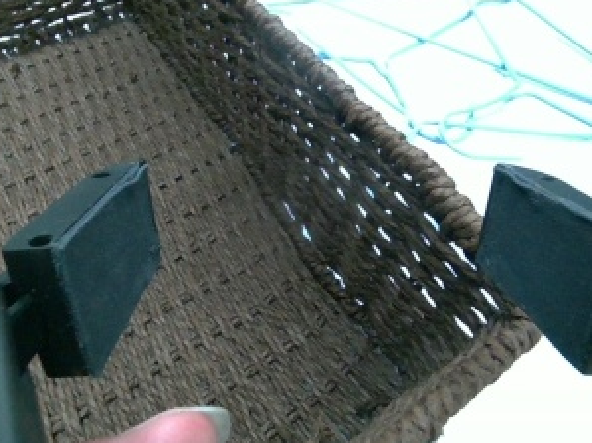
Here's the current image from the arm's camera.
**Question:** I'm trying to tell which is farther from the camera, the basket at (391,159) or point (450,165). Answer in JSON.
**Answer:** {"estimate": "point (450,165)"}

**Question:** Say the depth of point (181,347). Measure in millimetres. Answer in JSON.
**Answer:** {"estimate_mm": 214}

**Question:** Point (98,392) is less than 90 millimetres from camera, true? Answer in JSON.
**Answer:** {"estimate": false}

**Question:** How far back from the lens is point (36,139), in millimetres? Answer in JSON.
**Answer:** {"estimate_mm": 285}

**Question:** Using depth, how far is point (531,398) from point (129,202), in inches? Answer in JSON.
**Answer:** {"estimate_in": 8.6}

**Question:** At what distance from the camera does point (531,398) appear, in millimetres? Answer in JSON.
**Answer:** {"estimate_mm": 215}

